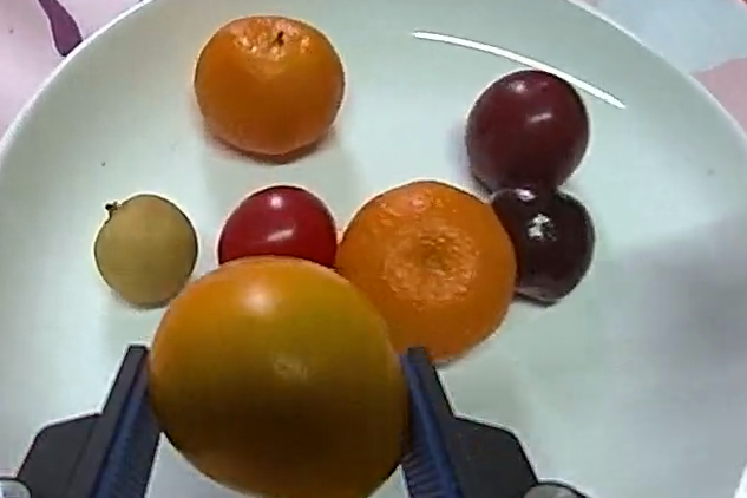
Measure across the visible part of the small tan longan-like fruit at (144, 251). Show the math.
True span ~ 3.0 cm
Edges: (127, 304), (163, 197)
Apparent span = sqrt((163 - 127)**2 + (304 - 197)**2) = 113 px
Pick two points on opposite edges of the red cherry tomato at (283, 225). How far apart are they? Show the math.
True span ~ 2.9 cm
Edges: (224, 223), (336, 227)
Apparent span = sqrt((336 - 224)**2 + (227 - 223)**2) = 112 px
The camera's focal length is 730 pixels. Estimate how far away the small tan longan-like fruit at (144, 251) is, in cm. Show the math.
Depth = focal length * true span / apparent span = 730 * 3.0 / 113 = 19.4 cm
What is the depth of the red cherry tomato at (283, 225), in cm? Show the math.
Depth = focal length * true span / apparent span = 730 * 2.9 / 112 = 18.9 cm
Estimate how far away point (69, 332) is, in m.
0.182
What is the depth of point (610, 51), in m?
0.242
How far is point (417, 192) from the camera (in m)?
0.177
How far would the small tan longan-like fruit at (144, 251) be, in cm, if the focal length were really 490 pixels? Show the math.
Depth = focal length * true span / apparent span = 490 * 3.0 / 113 = 13.0 cm
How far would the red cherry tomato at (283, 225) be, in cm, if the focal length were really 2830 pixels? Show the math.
Depth = focal length * true span / apparent span = 2830 * 2.9 / 112 = 73.3 cm
